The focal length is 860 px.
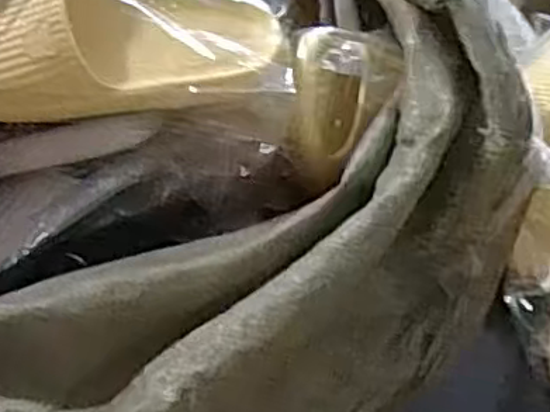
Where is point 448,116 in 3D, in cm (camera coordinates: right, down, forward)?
(10.6, -5.7, 54.9)

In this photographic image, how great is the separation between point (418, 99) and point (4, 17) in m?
0.266

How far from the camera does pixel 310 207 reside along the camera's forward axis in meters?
0.517

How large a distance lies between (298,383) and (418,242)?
0.456ft

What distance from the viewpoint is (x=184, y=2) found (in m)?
0.548

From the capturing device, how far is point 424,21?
606 millimetres

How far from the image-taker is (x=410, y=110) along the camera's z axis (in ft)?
1.848

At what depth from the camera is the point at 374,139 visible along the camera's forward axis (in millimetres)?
557

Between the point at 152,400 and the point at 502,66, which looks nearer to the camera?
the point at 152,400

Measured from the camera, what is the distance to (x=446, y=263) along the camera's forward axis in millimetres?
592

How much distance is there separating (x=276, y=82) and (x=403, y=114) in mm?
88

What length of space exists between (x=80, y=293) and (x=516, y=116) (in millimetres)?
312

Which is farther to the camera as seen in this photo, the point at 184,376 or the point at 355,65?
the point at 355,65

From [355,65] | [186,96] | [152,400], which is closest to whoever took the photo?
[152,400]

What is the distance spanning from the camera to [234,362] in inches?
17.70

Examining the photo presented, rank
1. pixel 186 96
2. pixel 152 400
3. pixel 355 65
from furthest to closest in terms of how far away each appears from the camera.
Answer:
pixel 355 65, pixel 186 96, pixel 152 400

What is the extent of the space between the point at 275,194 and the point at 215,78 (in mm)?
161

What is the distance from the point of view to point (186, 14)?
540 mm

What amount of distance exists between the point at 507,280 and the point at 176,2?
30.0cm

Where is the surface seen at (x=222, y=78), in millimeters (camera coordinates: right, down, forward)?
(-32, -80, 536)

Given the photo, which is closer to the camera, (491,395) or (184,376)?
(184,376)

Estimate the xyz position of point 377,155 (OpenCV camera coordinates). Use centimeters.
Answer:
(6.3, -3.2, 55.0)

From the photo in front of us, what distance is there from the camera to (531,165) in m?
0.593
